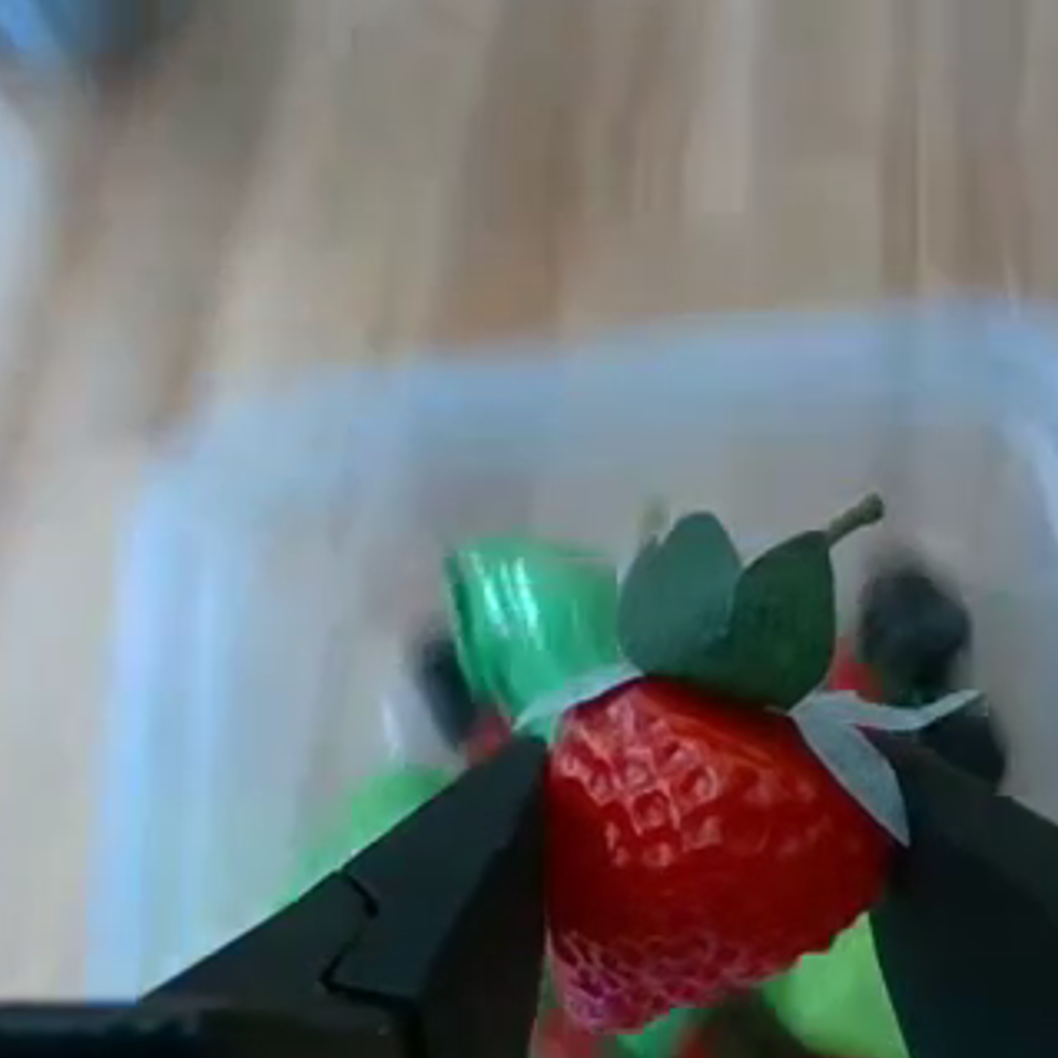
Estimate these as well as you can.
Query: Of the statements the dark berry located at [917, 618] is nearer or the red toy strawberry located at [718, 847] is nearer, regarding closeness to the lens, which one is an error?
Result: the dark berry is nearer
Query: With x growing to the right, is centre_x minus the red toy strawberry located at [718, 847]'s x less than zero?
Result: yes
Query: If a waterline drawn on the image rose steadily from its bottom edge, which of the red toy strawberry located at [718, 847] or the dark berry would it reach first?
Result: the red toy strawberry
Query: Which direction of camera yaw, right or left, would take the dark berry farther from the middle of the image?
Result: left
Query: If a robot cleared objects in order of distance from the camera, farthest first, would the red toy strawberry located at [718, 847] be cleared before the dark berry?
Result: no
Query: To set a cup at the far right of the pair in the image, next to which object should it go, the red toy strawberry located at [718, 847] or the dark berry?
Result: the dark berry
